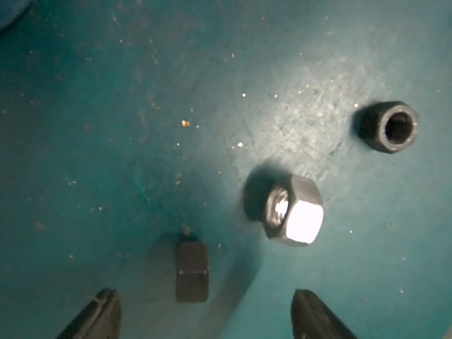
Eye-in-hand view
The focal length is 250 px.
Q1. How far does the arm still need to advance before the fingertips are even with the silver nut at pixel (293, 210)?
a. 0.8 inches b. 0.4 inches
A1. b

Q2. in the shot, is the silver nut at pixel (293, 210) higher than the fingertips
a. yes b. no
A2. a

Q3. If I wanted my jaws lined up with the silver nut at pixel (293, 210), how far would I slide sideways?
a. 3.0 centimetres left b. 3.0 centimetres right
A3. b

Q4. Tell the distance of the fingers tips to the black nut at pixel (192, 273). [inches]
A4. 0.5 inches

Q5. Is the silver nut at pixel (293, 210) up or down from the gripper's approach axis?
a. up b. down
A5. a

